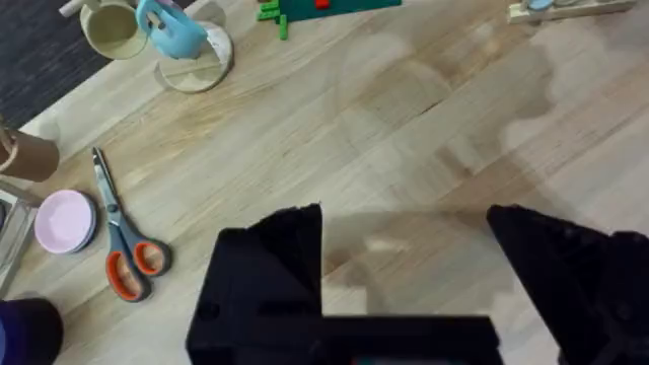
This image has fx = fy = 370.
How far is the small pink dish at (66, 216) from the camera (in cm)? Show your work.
True size ≈ 7.9 cm
Edges: (65, 190), (65, 252)
Apparent size = 252 − 190 = 62 px
Depth = focal length × true size ÷ apparent size = 370 × 7.9 ÷ 62 = 47.1 cm
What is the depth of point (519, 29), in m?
0.421
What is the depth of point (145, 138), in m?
0.483
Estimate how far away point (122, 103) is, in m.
0.500
